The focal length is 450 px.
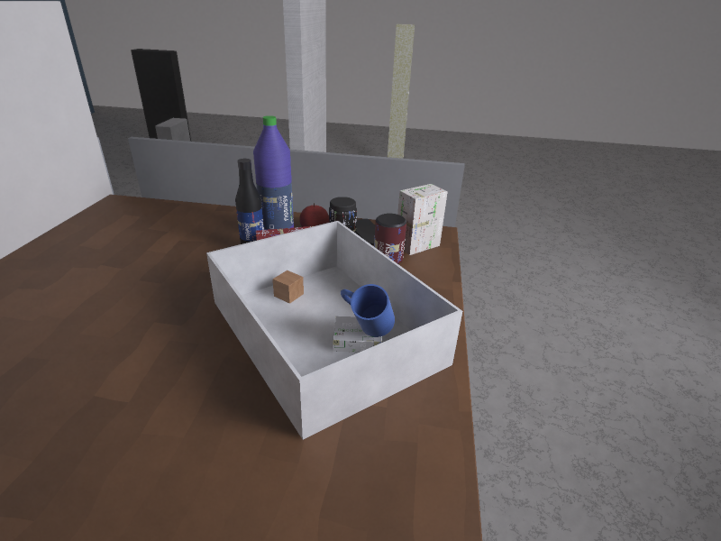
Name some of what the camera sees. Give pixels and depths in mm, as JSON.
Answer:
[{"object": "bottle", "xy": [248, 204], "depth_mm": 1039}, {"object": "box", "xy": [422, 216], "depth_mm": 1097}, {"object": "block", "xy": [287, 286], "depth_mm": 914}]

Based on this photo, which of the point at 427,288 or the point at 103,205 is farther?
the point at 103,205

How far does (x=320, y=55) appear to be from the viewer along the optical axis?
2.276m

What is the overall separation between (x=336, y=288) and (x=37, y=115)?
0.872 metres

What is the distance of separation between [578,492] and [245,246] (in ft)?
4.174

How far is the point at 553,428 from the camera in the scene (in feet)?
5.245

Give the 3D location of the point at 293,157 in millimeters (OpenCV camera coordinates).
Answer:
(-217, -365, 1439)

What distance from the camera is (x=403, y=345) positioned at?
0.689m

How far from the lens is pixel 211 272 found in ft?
2.902

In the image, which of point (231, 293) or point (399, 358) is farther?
point (231, 293)

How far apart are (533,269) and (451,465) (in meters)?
2.131

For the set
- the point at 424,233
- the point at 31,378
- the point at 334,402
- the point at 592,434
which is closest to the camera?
the point at 334,402

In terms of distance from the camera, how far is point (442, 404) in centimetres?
72.2

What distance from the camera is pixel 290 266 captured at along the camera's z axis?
996mm

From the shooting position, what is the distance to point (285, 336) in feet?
2.776

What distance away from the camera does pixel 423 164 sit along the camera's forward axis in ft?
4.554

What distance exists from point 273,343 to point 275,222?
53.5cm

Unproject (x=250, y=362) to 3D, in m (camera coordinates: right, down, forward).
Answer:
(-0.194, 0.162, 0.790)
